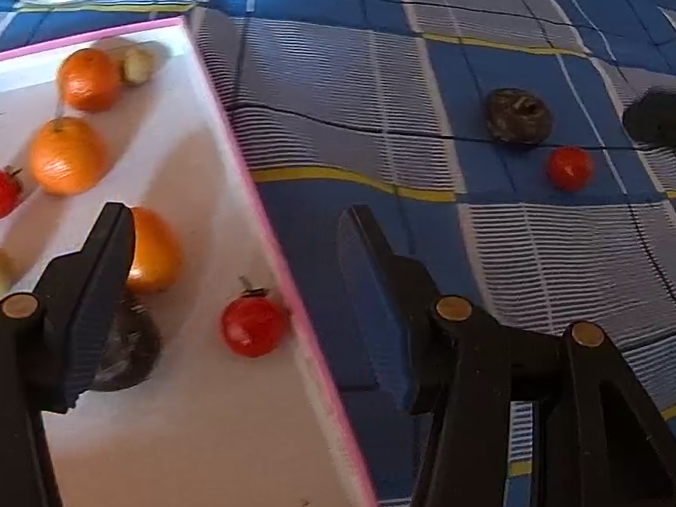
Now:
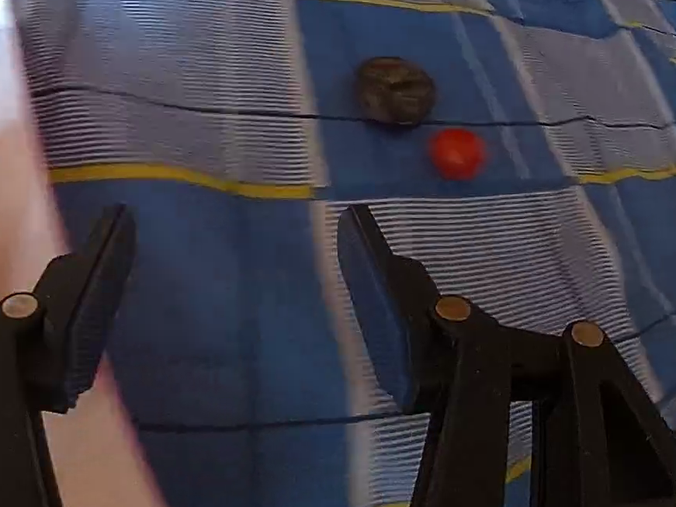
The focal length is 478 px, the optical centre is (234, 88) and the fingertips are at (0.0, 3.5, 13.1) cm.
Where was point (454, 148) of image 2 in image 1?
[566, 166]
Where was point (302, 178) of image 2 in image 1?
[446, 186]
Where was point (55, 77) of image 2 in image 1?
[232, 96]
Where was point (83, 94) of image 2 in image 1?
[258, 111]
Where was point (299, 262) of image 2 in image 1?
[453, 253]
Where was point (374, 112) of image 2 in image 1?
[503, 133]
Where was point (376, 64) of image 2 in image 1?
[502, 94]
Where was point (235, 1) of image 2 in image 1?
[376, 42]
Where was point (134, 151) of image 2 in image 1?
[308, 158]
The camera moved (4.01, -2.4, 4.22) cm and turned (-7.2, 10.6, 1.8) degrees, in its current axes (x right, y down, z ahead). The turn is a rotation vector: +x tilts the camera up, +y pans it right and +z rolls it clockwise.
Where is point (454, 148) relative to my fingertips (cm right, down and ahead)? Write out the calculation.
In image 1: (566, 166)
Lens distortion: too large to triangulate
Depth by eye: about 22.7 cm
Right of the camera: about 11.3 cm
Down from the camera: about 3.1 cm
From the fingertips = (right, down, depth) - fingertips = (11.3, 3.1, 22.7) - (0.0, 3.5, 13.1) = (11.3, -0.4, 9.6) cm
Between the fingers? no
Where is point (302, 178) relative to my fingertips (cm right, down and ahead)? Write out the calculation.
In image 1: (446, 186)
Lens distortion: too large to triangulate
Depth by eye: about 22.6 cm
Right of the camera: about 3.3 cm
Down from the camera: about 4.4 cm
From the fingertips = (right, down, depth) - fingertips = (3.3, 4.4, 22.6) - (0.0, 3.5, 13.1) = (3.3, 0.9, 9.5) cm
Between the fingers? no
